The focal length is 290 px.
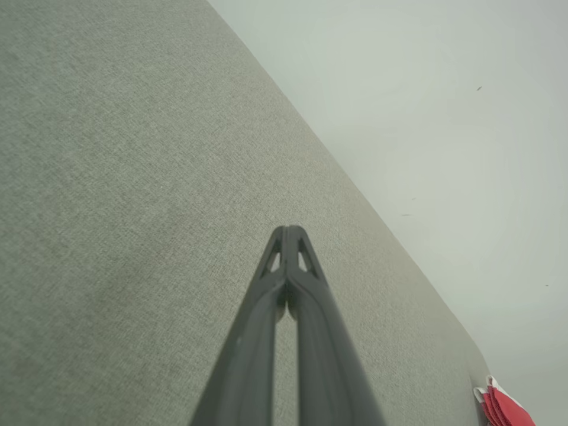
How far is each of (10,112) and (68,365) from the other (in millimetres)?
123

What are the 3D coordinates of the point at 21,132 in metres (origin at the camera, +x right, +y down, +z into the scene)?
(-0.129, -0.040, 0.134)

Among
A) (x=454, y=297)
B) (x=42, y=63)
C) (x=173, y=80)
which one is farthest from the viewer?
(x=454, y=297)

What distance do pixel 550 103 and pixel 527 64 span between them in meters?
0.09

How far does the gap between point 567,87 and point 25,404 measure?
740mm

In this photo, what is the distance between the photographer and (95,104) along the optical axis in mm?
168

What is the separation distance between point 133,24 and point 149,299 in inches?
8.69

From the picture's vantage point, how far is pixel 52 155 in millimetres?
140

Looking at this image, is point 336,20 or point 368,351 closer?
point 368,351

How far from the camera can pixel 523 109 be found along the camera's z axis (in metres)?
0.50

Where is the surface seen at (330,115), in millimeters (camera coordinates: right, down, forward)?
(94, -199, 581)

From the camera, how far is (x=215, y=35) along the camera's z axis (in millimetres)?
325

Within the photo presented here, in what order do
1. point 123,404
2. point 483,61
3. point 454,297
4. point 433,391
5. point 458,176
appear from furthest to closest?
point 454,297 → point 458,176 → point 483,61 → point 433,391 → point 123,404

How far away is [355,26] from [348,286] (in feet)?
1.47

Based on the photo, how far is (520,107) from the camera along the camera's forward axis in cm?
49.7

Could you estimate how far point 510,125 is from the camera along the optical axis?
0.52 metres

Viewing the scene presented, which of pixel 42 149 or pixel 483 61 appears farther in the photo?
pixel 483 61

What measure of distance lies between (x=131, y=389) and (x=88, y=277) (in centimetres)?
5.5

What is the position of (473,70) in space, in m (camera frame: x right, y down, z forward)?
(0.327, -0.247, 0.481)

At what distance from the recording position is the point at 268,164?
27.1cm

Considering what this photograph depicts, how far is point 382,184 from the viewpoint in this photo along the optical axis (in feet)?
2.12

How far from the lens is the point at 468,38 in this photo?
45.6cm

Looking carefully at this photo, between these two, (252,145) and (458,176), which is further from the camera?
(458,176)
